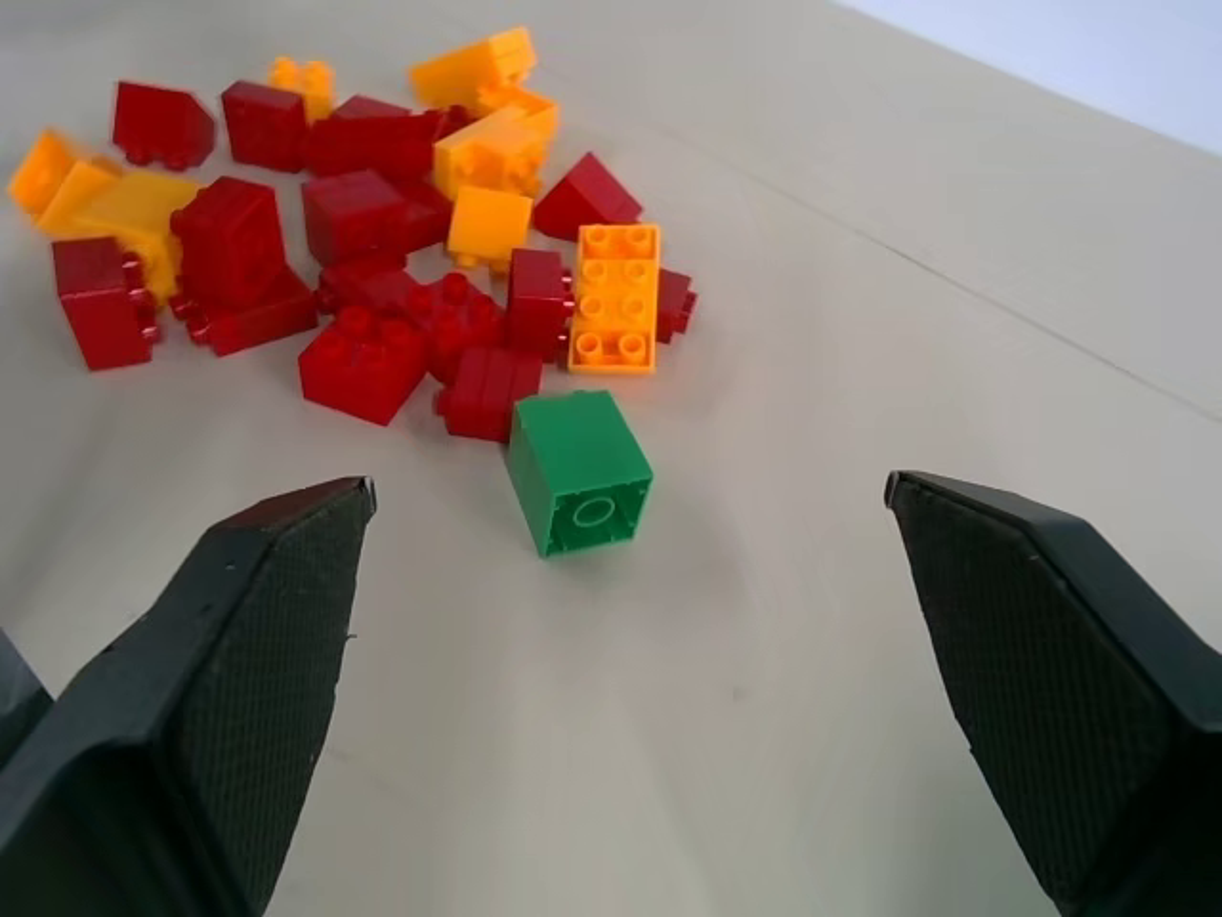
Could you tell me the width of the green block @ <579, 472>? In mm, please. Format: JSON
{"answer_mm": 45}
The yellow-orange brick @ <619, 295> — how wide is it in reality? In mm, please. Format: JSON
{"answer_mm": 31}
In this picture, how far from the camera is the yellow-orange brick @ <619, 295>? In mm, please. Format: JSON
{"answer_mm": 289}
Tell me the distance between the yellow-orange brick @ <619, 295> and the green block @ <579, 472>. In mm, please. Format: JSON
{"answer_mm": 95}
